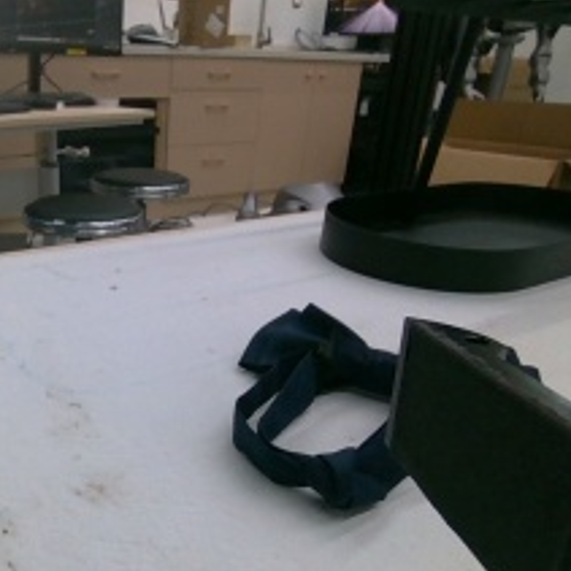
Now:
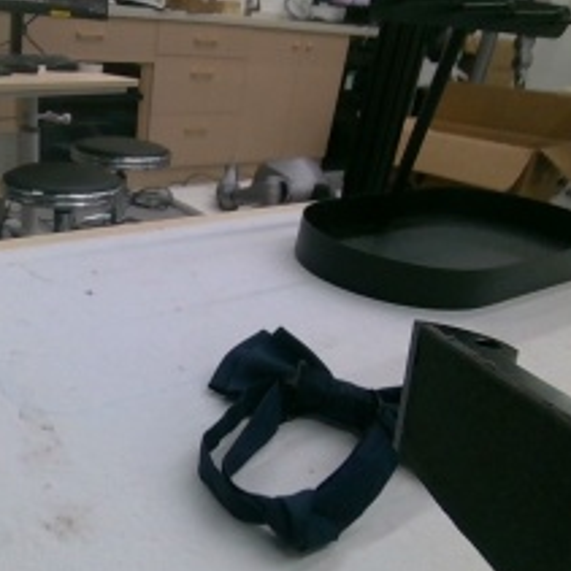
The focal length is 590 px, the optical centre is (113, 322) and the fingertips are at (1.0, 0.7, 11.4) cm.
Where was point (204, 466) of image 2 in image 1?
[239, 434]
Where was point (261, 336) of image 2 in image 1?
[290, 314]
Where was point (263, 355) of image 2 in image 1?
[294, 331]
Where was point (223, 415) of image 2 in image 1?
[255, 384]
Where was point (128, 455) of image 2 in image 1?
[159, 428]
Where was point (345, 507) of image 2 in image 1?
[389, 466]
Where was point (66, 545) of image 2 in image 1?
[98, 509]
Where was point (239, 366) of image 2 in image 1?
[269, 343]
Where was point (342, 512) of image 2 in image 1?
[387, 471]
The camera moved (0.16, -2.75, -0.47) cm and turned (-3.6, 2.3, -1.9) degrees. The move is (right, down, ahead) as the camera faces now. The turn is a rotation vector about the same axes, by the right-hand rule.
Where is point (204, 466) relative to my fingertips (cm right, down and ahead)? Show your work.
In image 1: (239, 434)
Lens distortion: small
With the camera's turn undone = (239, 434) rotated by (3.6, -2.3, 1.9) degrees = (210, 399)
Parallax in y = 399 - 466 = -67 px
Pixels from centre = 399 - 322 = 77 px
Depth = (focal length × move down - pixels from centre × move ahead) / parallax = (590 × (-2.75) - 77 × (-0.47)) / (-67) = (-1622.5 - (-36.19)) / (-67) = -1586.31 / (-67) = 23.7 cm
Right of the camera = (x - centre x) × depth / focal length = (204 - 113) × 23.7 / 590 = 3.7 cm
Down from the camera = (y - centre y) × depth / focal length = (466 - 322) × 23.7 / 590 = 5.8 cm
Offset = (right, down, depth) - fingertips = (3.7, 5.8, 23.7) - (1.0, 0.7, 11.4) = (2.7, 5.1, 12.3) cm
If I closed now, would that point be between the fingertips? no
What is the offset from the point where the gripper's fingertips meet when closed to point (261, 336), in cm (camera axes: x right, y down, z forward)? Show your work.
In image 1: (290, 314)
Lens distortion: small
With the camera's turn undone = (290, 314) rotated by (3.6, -2.3, 1.9) degrees = (266, 283)
Parallax in y = 283 - 336 = -53 px
Pixels from centre = 283 - 322 = -39 px
Depth = (focal length × move down - pixels from centre × move ahead) / parallax = (590 × (-2.75) - (-39) × (-0.47)) / (-53) = (-1622.5 - 18.33) / (-53) = -1640.83 / (-53) = 31.0 cm
Right of the camera = (x - centre x) × depth / focal length = (261 - 113) × 31.0 / 590 = 7.8 cm
Down from the camera = (y - centre y) × depth / focal length = (336 - 322) × 31.0 / 590 = 0.7 cm
Offset = (right, down, depth) - fingertips = (7.8, 0.7, 31.0) - (1.0, 0.7, 11.4) = (6.8, 0.0, 19.6) cm
If I closed now, would that point be between the fingertips? no
